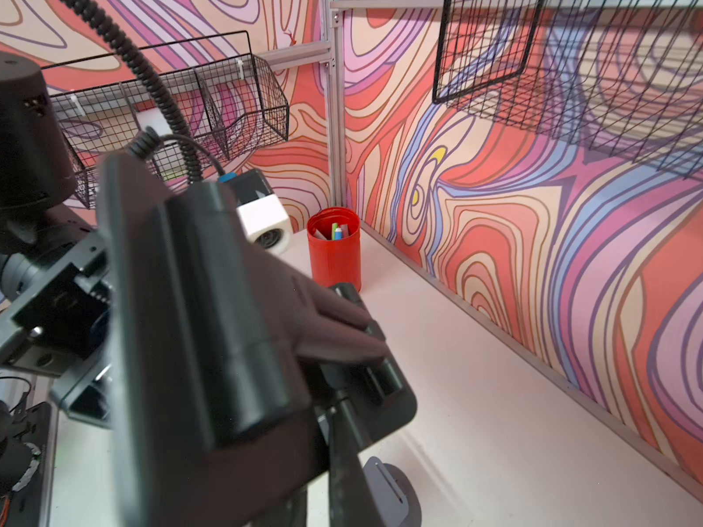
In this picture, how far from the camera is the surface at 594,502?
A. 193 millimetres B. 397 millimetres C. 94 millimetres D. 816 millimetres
B.
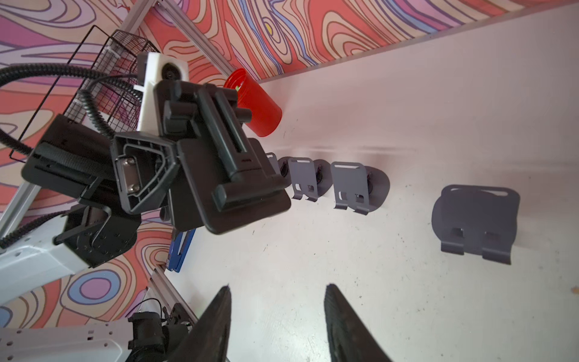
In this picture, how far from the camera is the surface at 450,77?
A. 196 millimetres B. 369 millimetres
B.
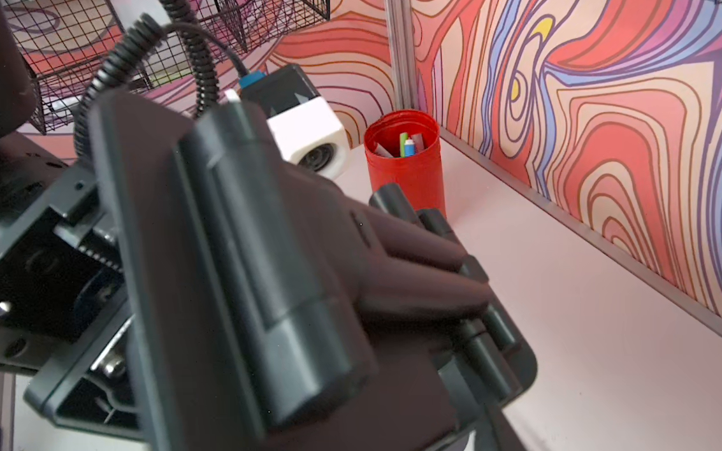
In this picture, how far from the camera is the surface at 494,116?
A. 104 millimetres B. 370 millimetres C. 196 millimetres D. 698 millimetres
D.
